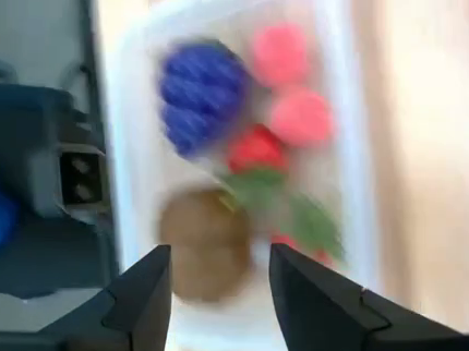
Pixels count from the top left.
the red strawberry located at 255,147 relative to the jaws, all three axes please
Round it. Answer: 2cm to the right, then 2cm up, then 8cm forward
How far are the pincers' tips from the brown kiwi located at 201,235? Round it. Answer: Approx. 7cm
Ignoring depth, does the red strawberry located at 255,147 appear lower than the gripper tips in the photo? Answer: No
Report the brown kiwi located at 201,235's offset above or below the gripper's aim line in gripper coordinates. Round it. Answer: 3cm down
